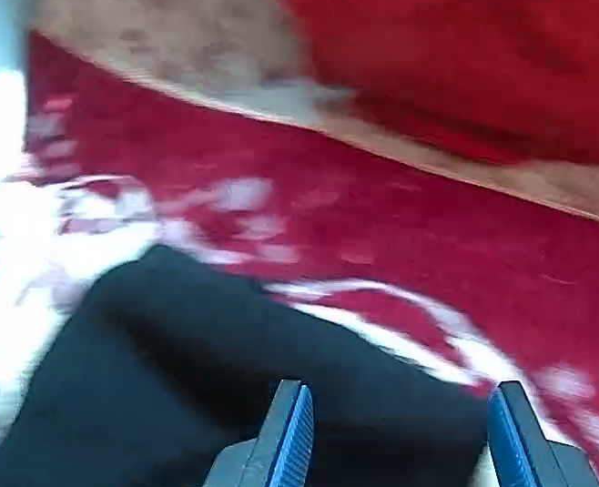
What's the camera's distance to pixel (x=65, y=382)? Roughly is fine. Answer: Roughly 22 centimeters
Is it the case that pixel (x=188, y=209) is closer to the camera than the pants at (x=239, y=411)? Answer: No
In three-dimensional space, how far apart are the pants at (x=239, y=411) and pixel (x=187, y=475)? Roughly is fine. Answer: Roughly 3 centimeters
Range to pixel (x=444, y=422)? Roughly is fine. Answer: Roughly 15 centimeters
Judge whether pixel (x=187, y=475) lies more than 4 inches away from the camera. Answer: Yes
